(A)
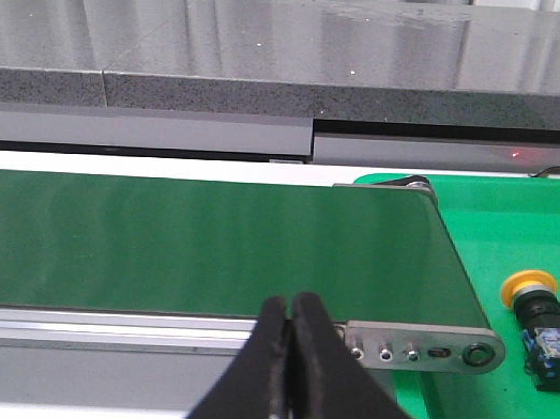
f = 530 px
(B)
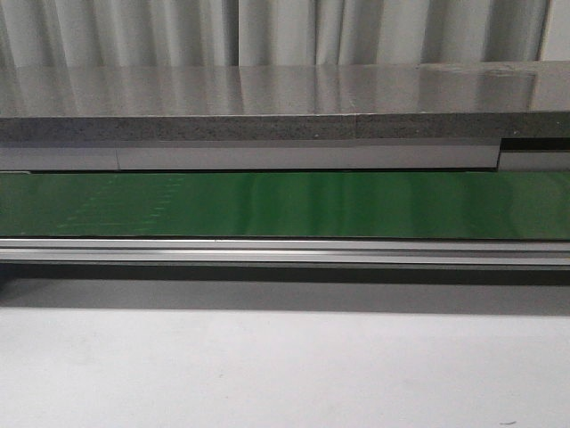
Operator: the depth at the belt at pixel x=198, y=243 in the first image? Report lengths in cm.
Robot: 33.0
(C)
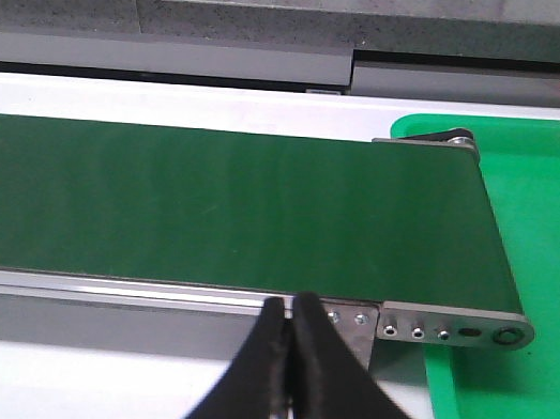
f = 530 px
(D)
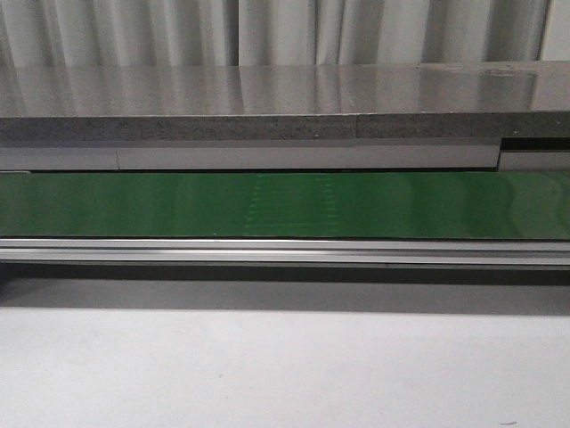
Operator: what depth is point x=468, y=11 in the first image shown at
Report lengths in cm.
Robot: 99.1
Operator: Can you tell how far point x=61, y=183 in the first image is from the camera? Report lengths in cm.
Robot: 39.1
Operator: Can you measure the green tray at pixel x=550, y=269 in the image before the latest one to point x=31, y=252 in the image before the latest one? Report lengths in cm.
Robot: 35.2
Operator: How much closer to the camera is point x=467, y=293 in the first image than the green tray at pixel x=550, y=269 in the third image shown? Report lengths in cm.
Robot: 9.7
